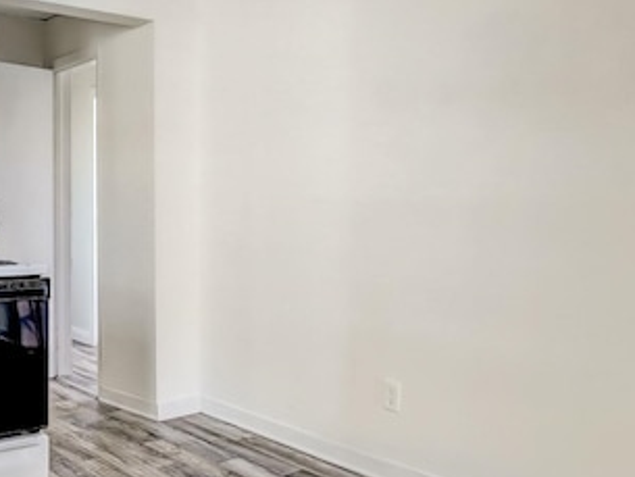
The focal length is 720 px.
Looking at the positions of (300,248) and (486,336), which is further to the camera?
(300,248)

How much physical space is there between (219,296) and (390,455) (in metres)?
1.22

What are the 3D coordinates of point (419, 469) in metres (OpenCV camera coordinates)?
(0.37, 0.88, 2.88)

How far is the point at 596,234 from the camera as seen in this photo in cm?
239

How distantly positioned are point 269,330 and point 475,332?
110 centimetres

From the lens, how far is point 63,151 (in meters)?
4.56

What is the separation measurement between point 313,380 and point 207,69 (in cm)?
169

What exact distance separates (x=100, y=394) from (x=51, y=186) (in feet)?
4.40

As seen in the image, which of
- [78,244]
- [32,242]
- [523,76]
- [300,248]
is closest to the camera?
[523,76]

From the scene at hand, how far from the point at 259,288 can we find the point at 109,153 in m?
1.20

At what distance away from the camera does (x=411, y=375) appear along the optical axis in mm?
2894

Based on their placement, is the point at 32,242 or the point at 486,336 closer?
the point at 486,336

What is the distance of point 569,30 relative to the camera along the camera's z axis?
2.42 m

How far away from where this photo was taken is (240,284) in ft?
11.8

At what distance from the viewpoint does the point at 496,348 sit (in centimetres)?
264

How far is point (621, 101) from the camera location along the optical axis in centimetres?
232

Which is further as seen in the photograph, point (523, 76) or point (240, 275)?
point (240, 275)

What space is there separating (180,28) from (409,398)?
2.19 metres

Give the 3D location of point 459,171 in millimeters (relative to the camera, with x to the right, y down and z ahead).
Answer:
(502, -246, 2716)

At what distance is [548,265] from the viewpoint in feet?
8.19

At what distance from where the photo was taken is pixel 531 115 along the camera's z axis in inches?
99.3

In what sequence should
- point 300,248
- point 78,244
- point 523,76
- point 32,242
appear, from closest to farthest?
1. point 523,76
2. point 300,248
3. point 32,242
4. point 78,244

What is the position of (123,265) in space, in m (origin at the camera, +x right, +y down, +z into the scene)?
(-1.06, 0.15, 3.84)
